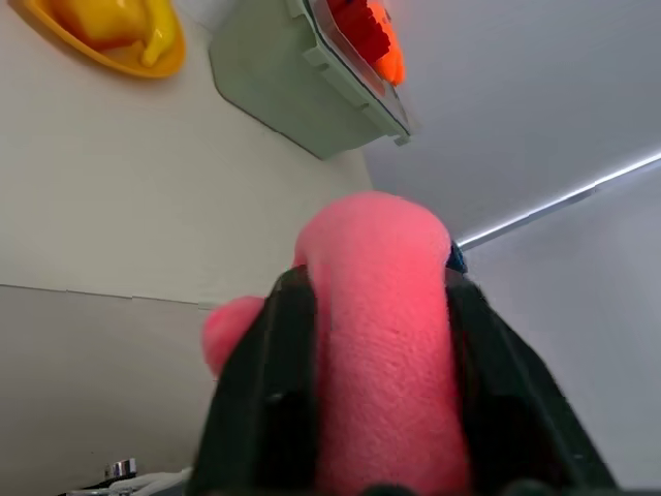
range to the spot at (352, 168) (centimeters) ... 81.0
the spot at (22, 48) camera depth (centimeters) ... 29.9
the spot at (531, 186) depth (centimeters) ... 100.4
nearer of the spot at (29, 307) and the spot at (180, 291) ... spot at (29, 307)
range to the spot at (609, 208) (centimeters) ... 92.7
